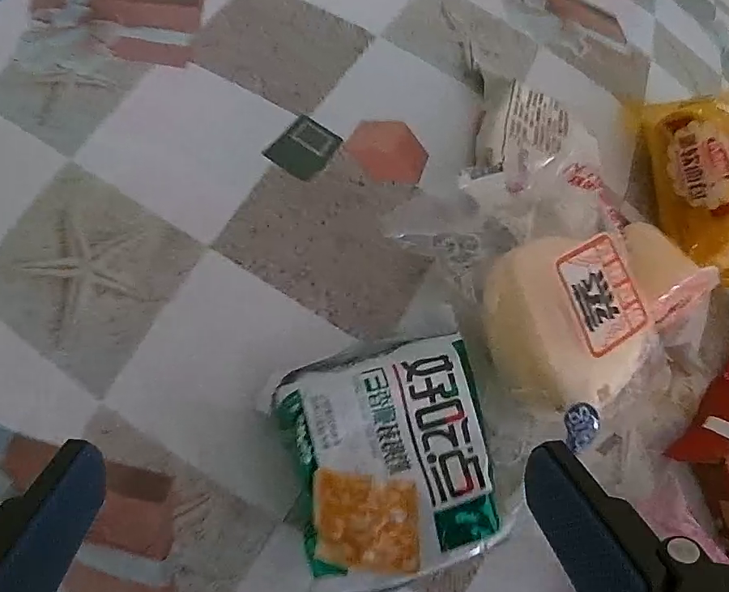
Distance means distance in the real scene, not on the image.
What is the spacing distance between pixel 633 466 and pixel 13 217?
0.821 feet

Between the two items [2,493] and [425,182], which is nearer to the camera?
[2,493]

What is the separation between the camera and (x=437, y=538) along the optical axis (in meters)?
0.119

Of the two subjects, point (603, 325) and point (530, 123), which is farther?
point (530, 123)

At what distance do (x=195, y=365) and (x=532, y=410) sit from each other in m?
0.100

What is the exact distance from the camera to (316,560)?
116 millimetres

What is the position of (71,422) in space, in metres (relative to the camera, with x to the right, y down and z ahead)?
(-0.089, 0.039, 0.131)

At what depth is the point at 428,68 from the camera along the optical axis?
19.8 centimetres

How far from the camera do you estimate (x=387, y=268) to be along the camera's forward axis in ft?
0.549

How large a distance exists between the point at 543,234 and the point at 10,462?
178mm

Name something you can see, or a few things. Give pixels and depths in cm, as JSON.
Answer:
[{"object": "checked counter", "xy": [169, 198], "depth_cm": 15.8}]

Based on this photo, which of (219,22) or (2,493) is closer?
(2,493)

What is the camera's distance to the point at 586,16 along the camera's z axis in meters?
0.241

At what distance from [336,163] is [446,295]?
0.199ft

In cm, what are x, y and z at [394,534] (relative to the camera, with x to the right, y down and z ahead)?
(0.9, 6.2, 11.9)

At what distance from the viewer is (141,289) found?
5.79 inches

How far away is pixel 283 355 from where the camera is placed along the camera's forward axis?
0.497 ft

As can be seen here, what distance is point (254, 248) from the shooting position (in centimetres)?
15.9
